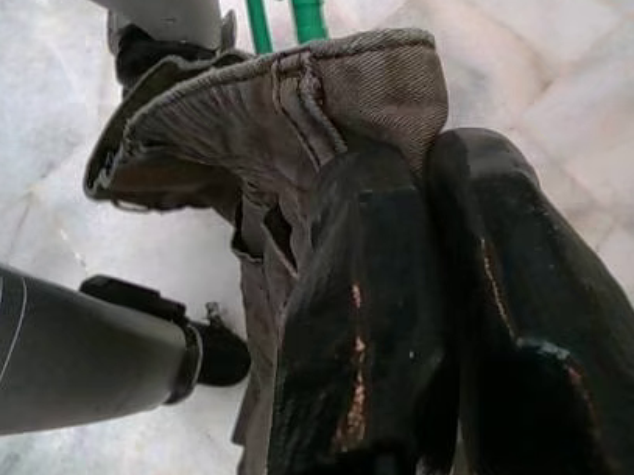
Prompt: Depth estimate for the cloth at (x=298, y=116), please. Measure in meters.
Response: 0.091 meters

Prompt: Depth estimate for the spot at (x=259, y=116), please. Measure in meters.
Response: 0.098 meters

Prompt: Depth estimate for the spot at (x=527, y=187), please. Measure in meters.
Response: 0.070 meters

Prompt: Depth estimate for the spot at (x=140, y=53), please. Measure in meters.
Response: 0.460 meters

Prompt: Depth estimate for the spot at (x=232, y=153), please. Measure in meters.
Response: 0.114 meters

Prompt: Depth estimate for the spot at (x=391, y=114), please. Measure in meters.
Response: 0.085 meters

